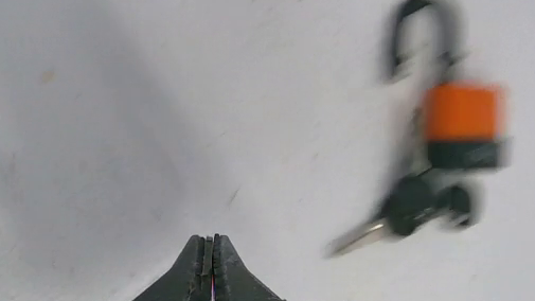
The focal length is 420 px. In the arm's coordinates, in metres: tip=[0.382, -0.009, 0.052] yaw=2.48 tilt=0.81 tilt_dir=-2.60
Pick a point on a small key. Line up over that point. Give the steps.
Small key: at (408, 208)
Where the gripper would land: (185, 224)
Error right in the image ≈ 0.105 m
Error up in the image ≈ 0.005 m
Image right, in the arm's axes = (cos(yaw), sin(yaw)) = (cos(2.48), sin(2.48)) = (-0.789, 0.614)
Image up, in the arm's axes = (-sin(yaw), cos(yaw)) = (-0.614, -0.789)
Move = error right × image right + error up × image up = 0.105 × (-0.789, 0.614) + 0.005 × (-0.614, -0.789) = (-0.086, 0.061) m
Target = tip + move = (0.382, -0.009) + (-0.086, 0.061) = (0.296, 0.052) m
Distance to move = √((-0.086)² + 0.061²) = 0.105 m
Lined up before moving (within 0.02 m)? 0.105 ≥ 0.02, so no
